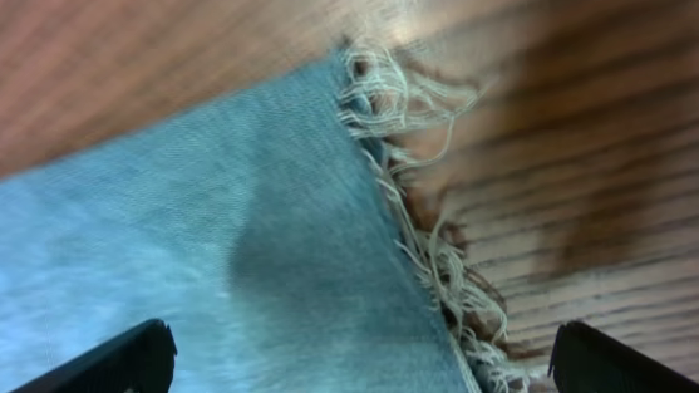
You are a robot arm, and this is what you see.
**Question:** Range to the surface at (85, 97)? Report lengths in m. Digits only.
**Answer:** 0.126

**Question:** Give me the range from the camera to the surface at (572, 288). Report lengths in m. Digits only.
**Answer:** 0.105

**Question:** Which is farther from the spot the photo was taken from, the surface at (101, 73) or the surface at (555, 182)?
**Answer:** surface at (101, 73)

**Question:** Range to the surface at (52, 113)? Report lengths in m. Digits only.
**Answer:** 0.133

**Question:** If I'm looking through this camera, how far away is the surface at (239, 69)? Report lengths in m. Digits only.
**Answer:** 0.107

**Question:** depth from camera for the surface at (208, 21)
Report lengths in m. Digits only.
**Answer:** 0.104

**Question:** Estimate how far the surface at (85, 97) lies from the surface at (52, 113) in the physical scene. Report lengths in m. Digits only.
**Answer:** 0.017

